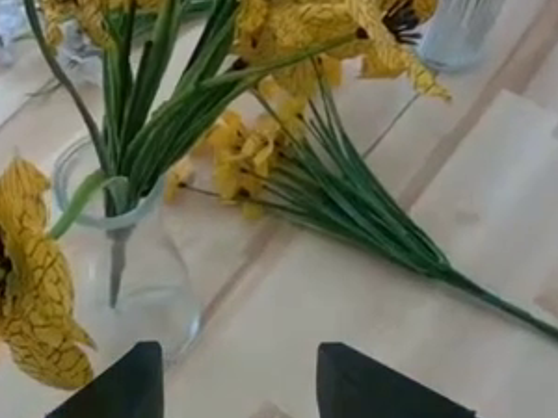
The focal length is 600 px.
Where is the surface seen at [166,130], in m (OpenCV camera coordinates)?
(-0.038, -0.026, 0.200)

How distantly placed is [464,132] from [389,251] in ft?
0.391

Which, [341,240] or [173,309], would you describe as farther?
[341,240]

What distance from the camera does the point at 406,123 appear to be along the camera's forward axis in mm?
439

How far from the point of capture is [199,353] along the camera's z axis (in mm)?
337

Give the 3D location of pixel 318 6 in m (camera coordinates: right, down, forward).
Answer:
(0.007, -0.041, 0.128)

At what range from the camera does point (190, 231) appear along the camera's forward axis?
14.98 inches

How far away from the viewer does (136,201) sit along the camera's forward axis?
0.225 meters

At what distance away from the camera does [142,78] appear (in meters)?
0.183

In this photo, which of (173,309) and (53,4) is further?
(173,309)

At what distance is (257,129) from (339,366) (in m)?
0.302

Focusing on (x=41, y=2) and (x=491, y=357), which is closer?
(x=41, y=2)

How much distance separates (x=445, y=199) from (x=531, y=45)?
0.160m

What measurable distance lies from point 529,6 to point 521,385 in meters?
0.307

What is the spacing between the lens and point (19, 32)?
0.458 m

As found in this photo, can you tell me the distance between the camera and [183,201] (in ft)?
1.284

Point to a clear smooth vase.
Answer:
[127, 275]

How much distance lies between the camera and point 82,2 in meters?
0.146
